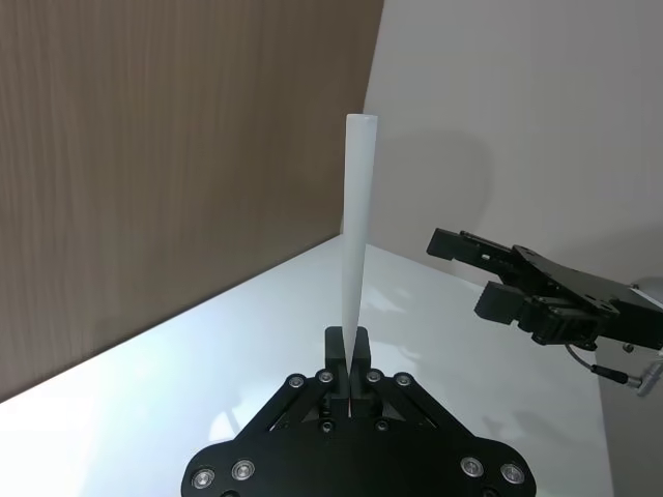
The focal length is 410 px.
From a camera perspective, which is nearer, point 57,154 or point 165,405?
point 57,154

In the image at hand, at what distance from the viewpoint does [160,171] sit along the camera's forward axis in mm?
425

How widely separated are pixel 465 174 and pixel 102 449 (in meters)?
0.633

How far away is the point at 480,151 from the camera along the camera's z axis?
676mm

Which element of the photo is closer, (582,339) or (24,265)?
(582,339)

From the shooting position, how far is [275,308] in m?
0.582

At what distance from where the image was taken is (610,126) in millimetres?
570

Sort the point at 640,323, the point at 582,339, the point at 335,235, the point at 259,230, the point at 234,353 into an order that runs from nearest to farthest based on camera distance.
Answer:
the point at 582,339 < the point at 640,323 < the point at 234,353 < the point at 259,230 < the point at 335,235

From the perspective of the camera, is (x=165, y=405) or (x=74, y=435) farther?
(x=165, y=405)

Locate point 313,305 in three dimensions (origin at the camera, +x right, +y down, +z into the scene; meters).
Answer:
(-0.025, 0.082, 0.605)

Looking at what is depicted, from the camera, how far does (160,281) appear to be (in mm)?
482

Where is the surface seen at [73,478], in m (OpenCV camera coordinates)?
(-0.199, 0.176, 0.312)

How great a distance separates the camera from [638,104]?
0.545 meters

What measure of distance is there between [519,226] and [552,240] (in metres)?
0.056

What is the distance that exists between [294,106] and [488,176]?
34.2 cm

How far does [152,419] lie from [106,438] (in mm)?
39

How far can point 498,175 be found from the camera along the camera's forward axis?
673 millimetres

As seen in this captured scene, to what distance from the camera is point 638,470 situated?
2.077 ft

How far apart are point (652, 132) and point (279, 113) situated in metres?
0.507

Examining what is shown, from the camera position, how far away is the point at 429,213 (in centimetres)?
76.0

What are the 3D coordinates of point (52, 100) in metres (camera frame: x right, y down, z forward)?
(-0.216, -0.116, 0.314)

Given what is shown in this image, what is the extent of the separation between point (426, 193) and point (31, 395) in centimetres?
63.6

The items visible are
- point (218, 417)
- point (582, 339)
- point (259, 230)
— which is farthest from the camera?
point (259, 230)
